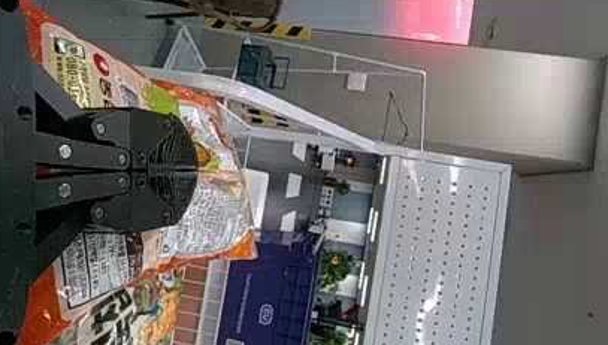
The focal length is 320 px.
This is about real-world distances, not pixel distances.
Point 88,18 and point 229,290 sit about 4.4 feet from each other.
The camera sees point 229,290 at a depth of 4.0 feet.
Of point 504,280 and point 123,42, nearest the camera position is point 123,42.
